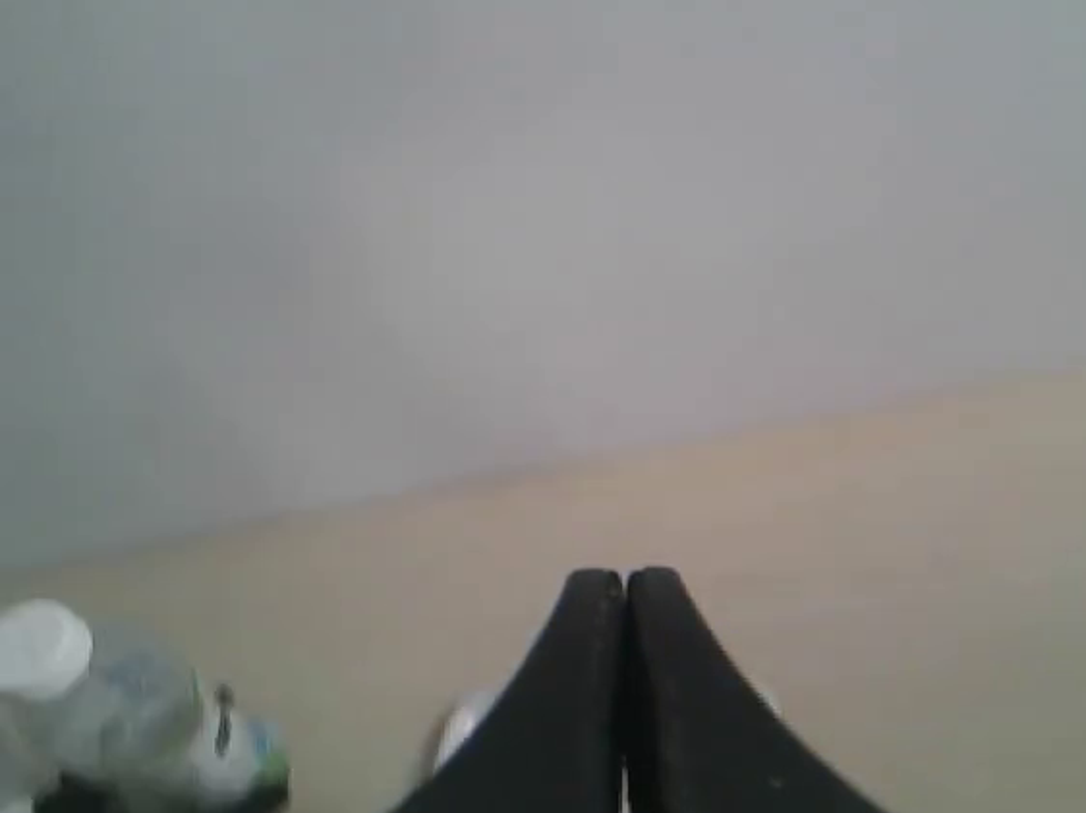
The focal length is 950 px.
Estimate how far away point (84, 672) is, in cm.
38.7
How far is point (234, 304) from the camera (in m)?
0.598
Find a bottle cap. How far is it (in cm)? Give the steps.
Position in the image: (45, 636)
Edges: (46, 601), (46, 700)
Span in pixels = 700 - 601 = 99 px
True span ≈ 4.2 cm
Depth = focal length * true span / span in pixels = 950 * 4.2 / 99 = 40.3 cm
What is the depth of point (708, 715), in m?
0.082
